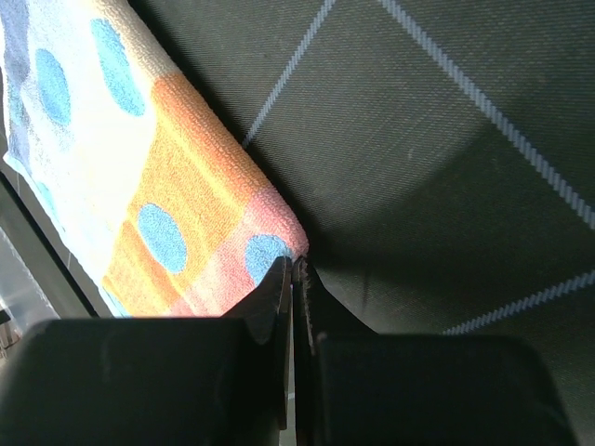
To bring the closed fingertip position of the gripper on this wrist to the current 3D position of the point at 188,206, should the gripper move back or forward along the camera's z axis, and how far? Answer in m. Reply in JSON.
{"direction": "forward", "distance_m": 0.028}

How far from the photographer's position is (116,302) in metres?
0.298

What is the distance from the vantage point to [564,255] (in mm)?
95

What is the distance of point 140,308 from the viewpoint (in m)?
0.269

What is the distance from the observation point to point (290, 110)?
0.132 metres

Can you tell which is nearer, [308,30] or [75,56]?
[308,30]

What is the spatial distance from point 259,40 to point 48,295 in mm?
498

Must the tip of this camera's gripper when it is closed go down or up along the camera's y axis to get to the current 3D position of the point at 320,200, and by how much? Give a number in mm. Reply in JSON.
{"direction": "up", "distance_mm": 27}

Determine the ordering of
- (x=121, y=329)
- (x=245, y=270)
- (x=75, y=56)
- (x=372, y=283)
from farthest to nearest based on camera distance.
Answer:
(x=75, y=56) > (x=245, y=270) > (x=372, y=283) > (x=121, y=329)

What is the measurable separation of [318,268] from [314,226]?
0.064 ft

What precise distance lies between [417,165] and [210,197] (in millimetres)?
92

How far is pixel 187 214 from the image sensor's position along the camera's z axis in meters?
0.181

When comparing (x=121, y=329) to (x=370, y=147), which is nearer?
(x=121, y=329)

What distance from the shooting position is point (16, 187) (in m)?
0.399

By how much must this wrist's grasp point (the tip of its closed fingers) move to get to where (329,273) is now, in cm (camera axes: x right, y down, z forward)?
(1.5, 0.3, 0.1)

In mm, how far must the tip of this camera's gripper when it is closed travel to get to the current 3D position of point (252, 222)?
24

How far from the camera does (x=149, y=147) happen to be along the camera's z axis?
18.0 cm

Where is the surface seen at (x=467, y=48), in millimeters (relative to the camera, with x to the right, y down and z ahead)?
(43, -44, 92)

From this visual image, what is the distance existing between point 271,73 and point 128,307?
0.751 feet

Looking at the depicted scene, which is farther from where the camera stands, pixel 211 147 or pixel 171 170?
pixel 171 170

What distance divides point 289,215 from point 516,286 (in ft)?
0.265

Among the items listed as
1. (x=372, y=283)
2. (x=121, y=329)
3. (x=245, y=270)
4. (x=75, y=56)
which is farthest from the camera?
(x=75, y=56)

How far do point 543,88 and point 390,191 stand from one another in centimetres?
4.9

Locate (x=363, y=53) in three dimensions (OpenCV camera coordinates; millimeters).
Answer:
(19, -51, 109)

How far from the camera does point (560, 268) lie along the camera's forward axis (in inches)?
3.82

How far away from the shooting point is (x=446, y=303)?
12.2 centimetres

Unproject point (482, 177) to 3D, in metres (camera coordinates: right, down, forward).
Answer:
(0.051, -0.012, 0.101)
